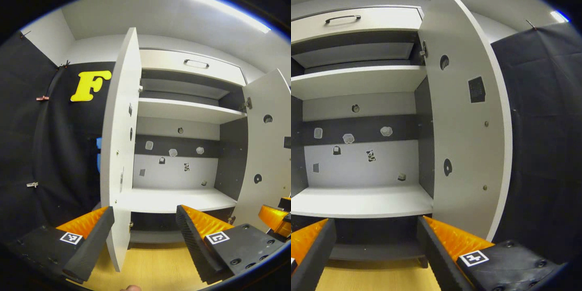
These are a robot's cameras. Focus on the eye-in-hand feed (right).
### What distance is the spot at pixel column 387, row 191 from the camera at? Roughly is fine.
59 centimeters.

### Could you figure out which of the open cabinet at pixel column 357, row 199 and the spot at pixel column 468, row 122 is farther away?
The open cabinet at pixel column 357, row 199.

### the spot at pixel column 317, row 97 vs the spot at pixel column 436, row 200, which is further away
The spot at pixel column 317, row 97.

